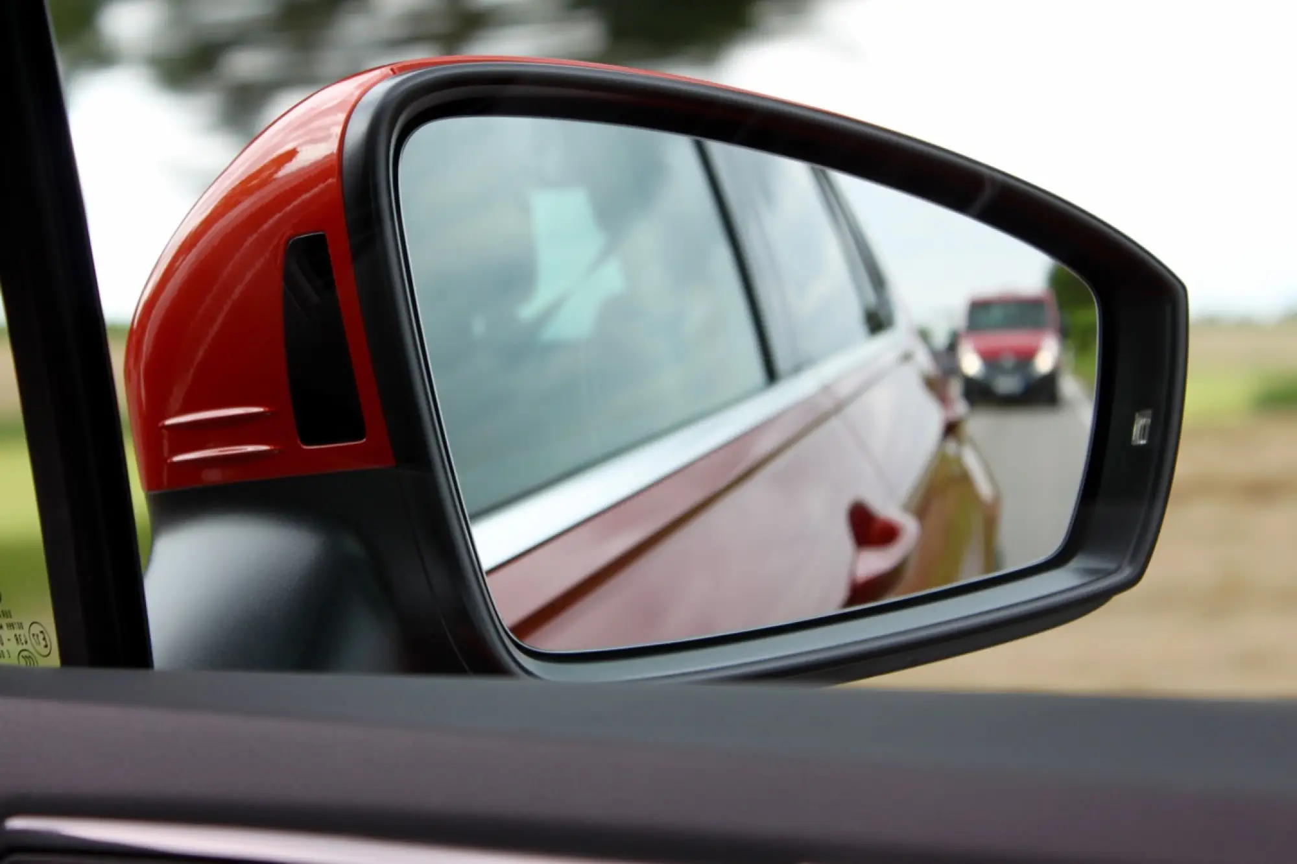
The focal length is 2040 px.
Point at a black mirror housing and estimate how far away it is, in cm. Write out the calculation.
Pixel: (856, 153)
Edge pixels: (356, 244), (1167, 490)
Span in the image = sqrt((1167 - 356)^2 + (490 - 244)^2) = 847 px
True span ≈ 19.7 cm
Distance = focal length * true span / span in the image = 2040 * 19.7 / 847 = 47.4 cm
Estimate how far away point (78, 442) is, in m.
0.409
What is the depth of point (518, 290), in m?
0.543
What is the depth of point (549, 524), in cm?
51.0
